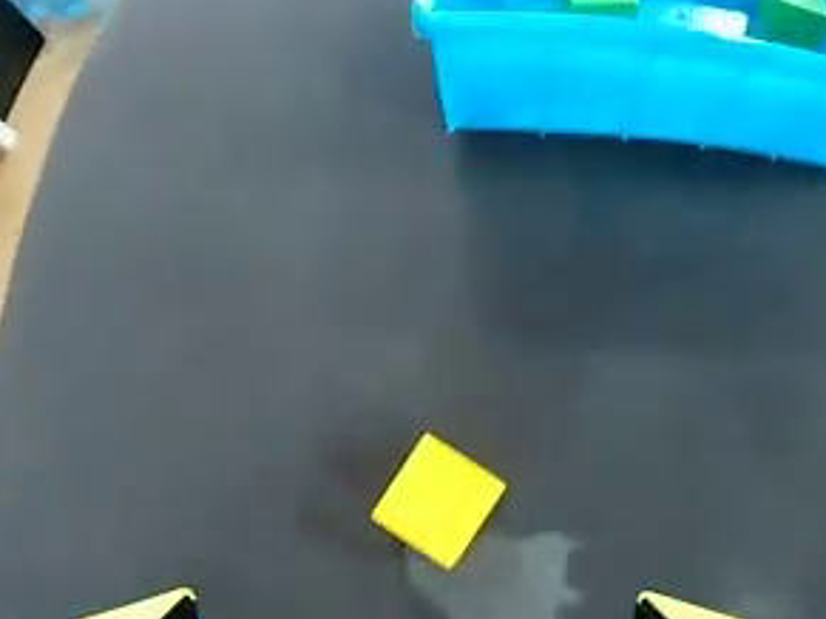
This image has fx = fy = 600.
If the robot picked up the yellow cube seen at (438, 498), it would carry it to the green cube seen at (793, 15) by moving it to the right in the frame.
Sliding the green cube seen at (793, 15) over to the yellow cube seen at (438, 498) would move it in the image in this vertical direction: down.
